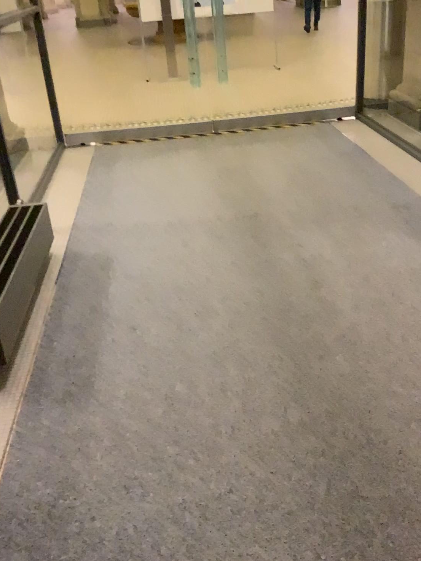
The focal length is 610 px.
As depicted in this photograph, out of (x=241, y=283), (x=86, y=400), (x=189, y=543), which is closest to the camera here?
(x=189, y=543)

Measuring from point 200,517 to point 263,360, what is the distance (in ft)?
2.44

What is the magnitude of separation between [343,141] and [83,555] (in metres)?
3.95

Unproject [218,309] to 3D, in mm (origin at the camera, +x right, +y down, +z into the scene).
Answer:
(34, 126, 2660)

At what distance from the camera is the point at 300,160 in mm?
4456

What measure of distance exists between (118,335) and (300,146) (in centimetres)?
279

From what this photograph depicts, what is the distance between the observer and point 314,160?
4.43m

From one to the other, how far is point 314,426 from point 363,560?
0.49 metres

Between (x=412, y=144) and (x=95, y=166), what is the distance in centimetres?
245

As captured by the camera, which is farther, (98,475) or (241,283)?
(241,283)

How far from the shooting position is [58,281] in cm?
302

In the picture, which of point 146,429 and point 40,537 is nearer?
point 40,537

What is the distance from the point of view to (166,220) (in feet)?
12.0

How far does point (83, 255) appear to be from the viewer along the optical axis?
3.28 metres

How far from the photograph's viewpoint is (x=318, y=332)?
2433 millimetres

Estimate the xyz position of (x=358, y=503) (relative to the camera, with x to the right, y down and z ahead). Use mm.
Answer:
(402, 607, 1669)

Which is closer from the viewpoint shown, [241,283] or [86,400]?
[86,400]

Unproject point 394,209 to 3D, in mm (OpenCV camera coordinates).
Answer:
(1078, -414, 3509)

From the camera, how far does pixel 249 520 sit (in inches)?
65.2

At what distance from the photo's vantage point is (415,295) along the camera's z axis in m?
2.62

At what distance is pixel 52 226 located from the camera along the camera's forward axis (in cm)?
366

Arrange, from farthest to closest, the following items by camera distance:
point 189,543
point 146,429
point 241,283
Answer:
point 241,283, point 146,429, point 189,543

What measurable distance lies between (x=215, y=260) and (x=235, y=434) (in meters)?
1.28
